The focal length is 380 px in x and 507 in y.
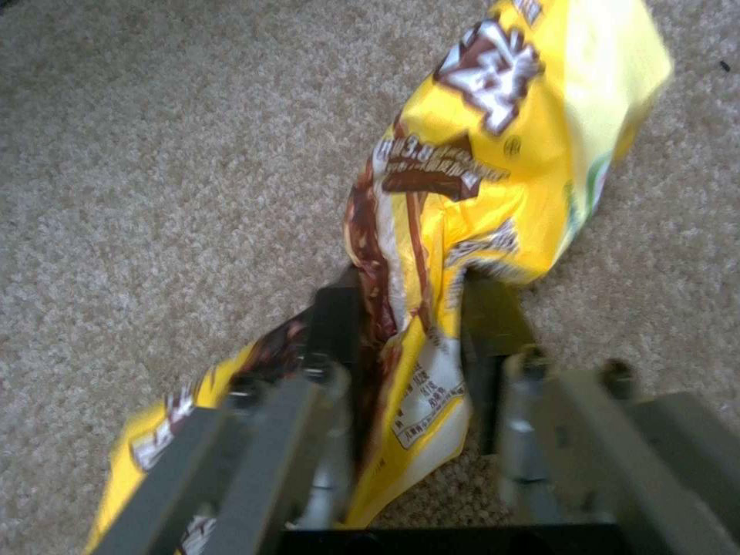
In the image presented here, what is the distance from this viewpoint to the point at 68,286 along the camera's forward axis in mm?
148

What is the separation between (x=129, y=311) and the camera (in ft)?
0.47

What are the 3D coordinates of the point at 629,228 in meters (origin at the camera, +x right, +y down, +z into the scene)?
(0.092, -0.013, 0.132)

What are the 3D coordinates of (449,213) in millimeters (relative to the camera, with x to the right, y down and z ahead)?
(24, -15, 113)

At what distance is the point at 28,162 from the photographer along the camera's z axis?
0.17 metres

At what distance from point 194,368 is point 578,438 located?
0.12 metres

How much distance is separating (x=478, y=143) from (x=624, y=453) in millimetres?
72

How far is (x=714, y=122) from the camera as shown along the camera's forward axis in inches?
5.56

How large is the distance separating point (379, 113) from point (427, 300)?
79mm

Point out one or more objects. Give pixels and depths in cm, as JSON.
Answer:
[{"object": "carpet", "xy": [155, 153], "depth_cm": 16.2}, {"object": "yellow wrapper", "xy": [494, 146], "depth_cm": 10.9}]

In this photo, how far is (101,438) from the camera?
132 mm

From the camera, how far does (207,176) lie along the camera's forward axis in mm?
157

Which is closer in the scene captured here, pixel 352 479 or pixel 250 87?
pixel 352 479

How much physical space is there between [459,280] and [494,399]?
0.093ft

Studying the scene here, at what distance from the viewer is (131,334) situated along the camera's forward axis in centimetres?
14.1

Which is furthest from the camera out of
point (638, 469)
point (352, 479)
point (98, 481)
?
point (98, 481)

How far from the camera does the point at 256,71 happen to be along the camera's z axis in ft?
0.56

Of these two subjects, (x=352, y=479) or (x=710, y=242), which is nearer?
(x=352, y=479)
